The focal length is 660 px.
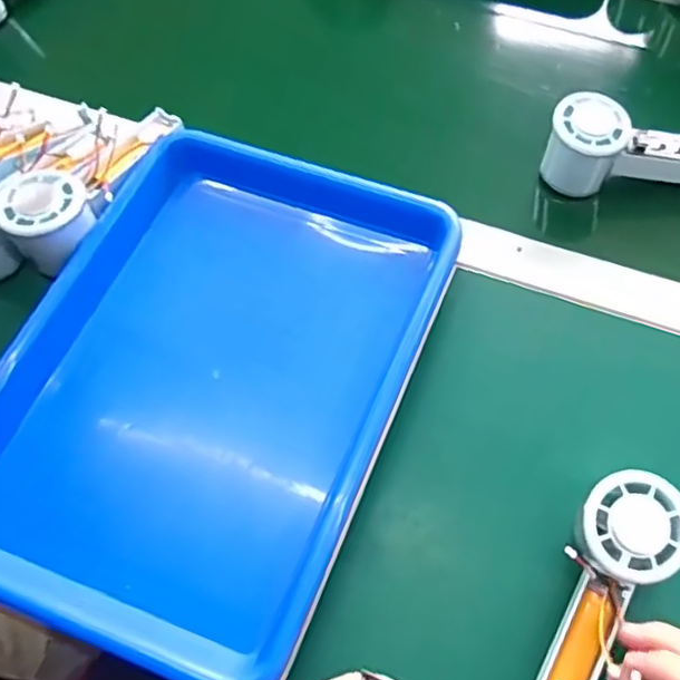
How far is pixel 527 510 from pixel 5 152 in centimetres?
46.3

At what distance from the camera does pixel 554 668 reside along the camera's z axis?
34.6 cm

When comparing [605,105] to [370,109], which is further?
[370,109]

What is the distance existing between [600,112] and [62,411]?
43.3cm

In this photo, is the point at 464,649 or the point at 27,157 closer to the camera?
the point at 464,649

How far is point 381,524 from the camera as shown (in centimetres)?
42.5

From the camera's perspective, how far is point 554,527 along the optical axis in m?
0.41

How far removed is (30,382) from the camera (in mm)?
482

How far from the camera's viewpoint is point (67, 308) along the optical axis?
494 mm

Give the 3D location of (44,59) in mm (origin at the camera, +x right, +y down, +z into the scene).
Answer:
(-307, -300, 754)

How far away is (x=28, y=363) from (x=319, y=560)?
0.787ft

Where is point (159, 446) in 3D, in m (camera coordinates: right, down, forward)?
(-0.115, 0.071, 0.467)

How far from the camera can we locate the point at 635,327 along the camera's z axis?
0.45 meters

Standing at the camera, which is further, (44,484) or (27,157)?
(27,157)

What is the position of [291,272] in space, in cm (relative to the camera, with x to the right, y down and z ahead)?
(-3.2, -5.1, 50.3)

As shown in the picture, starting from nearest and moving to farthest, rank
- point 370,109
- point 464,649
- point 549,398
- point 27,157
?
1. point 464,649
2. point 549,398
3. point 27,157
4. point 370,109

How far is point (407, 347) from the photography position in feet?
1.42

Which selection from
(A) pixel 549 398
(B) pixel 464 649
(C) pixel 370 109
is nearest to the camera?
(B) pixel 464 649

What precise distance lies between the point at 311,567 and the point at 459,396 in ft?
0.50

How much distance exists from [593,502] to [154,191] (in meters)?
0.39

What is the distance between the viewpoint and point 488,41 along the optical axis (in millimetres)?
1116

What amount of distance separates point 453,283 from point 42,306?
0.926ft

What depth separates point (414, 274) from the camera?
48.3cm
